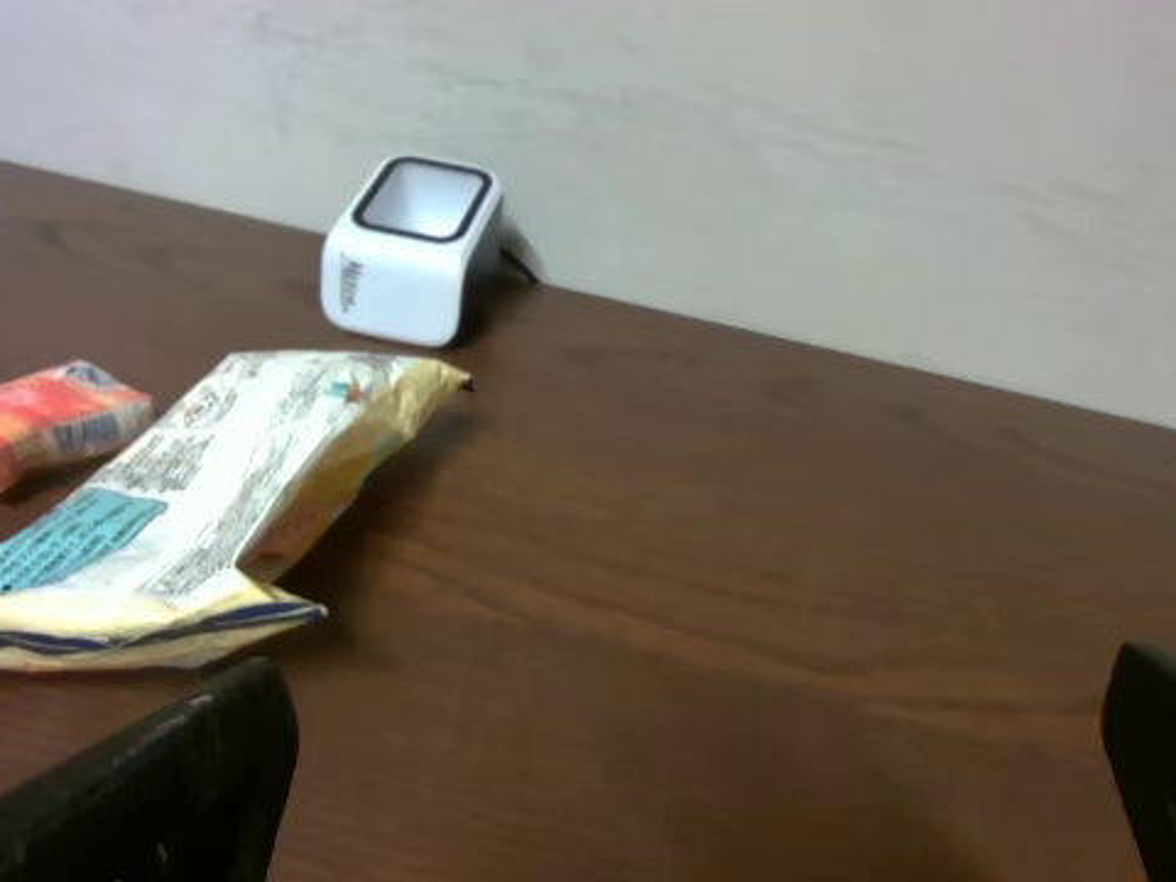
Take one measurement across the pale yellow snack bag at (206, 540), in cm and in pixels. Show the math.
Real size ≈ 19.4 cm
Opposite edges: (46, 668), (434, 360)
Size in the image = √((434 - 46)² + (668 - 360)²) = 495 px
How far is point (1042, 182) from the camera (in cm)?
54.1
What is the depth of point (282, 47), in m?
0.57
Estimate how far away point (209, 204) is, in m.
0.64
